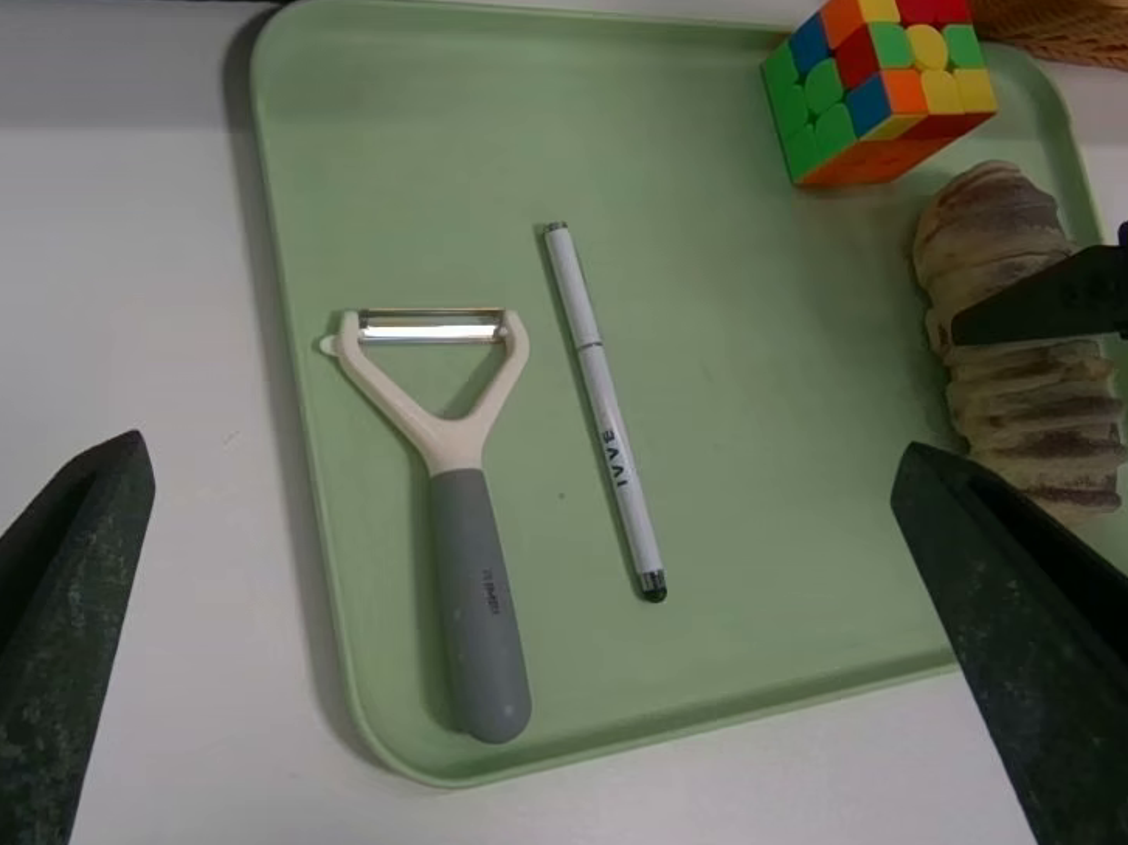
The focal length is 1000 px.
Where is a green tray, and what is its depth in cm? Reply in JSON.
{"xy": [467, 123], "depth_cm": 36.6}
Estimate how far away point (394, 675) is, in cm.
31.4
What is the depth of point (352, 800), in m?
0.30
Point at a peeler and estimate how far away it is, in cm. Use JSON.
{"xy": [475, 591], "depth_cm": 30.7}
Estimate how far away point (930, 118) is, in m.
0.37
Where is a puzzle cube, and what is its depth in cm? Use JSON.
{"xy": [882, 87], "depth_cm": 36.2}
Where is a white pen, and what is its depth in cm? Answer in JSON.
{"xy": [612, 441], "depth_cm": 35.0}
